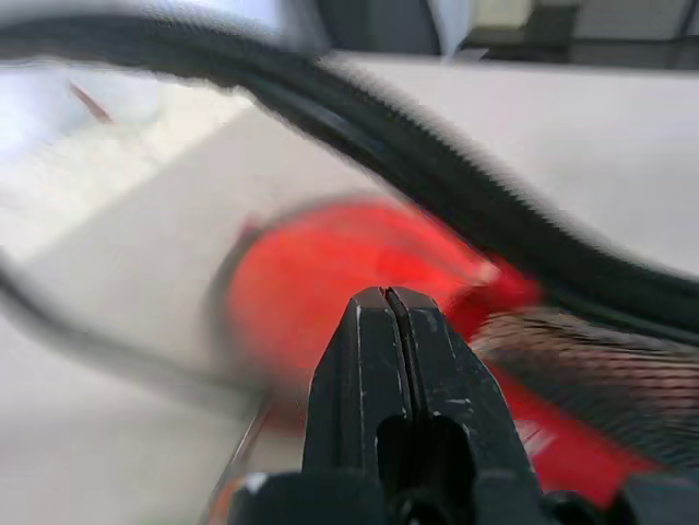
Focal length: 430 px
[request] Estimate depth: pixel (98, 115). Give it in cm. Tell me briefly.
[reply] From the viewpoint of this photo, pixel (98, 115) is 51.1 cm away.
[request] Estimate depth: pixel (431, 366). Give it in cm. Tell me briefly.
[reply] From the viewpoint of this photo, pixel (431, 366) is 6.8 cm away.
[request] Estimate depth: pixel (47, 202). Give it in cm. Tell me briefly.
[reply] From the viewpoint of this photo, pixel (47, 202) is 40.3 cm away.
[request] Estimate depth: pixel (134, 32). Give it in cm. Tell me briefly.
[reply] From the viewpoint of this photo, pixel (134, 32) is 9.9 cm away.
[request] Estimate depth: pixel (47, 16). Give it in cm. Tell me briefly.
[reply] From the viewpoint of this photo, pixel (47, 16) is 10.4 cm away.
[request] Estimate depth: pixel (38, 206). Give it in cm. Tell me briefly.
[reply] From the viewpoint of this photo, pixel (38, 206) is 40.0 cm away.
